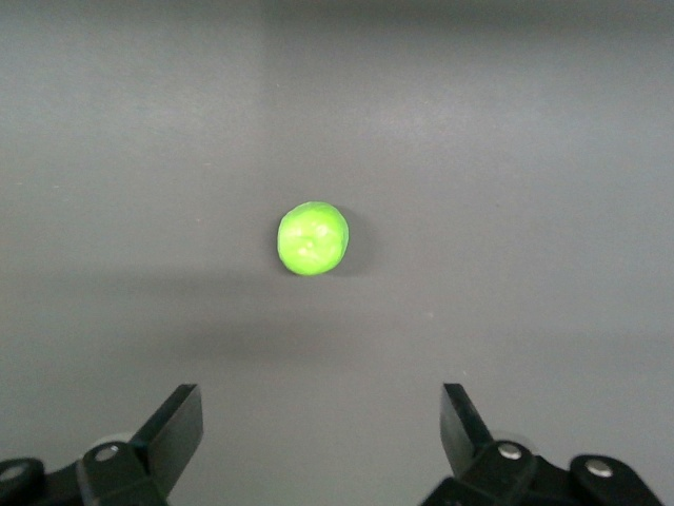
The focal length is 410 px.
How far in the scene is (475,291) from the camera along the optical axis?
18.27 inches

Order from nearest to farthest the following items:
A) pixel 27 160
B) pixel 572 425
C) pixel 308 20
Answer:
pixel 308 20 < pixel 27 160 < pixel 572 425

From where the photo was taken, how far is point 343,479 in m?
0.51

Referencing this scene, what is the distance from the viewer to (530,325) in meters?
0.47

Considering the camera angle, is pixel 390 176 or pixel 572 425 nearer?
pixel 390 176

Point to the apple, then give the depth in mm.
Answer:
[313, 238], 390 mm

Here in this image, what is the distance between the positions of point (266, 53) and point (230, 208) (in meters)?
0.17

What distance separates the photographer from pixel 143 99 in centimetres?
43.1

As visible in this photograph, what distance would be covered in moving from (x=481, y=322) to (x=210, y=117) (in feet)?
1.24

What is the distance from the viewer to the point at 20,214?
45.6cm

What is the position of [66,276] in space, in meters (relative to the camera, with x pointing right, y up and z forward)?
(-0.317, -0.026, 0.469)

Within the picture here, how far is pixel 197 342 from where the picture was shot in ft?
1.58

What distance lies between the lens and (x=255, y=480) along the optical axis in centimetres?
51.5

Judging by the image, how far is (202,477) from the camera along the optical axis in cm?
51.5

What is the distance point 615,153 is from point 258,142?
383mm

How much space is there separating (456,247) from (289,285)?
19.3 cm

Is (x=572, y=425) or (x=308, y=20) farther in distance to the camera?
(x=572, y=425)

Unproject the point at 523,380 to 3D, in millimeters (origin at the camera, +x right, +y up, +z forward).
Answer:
(220, -150, 483)
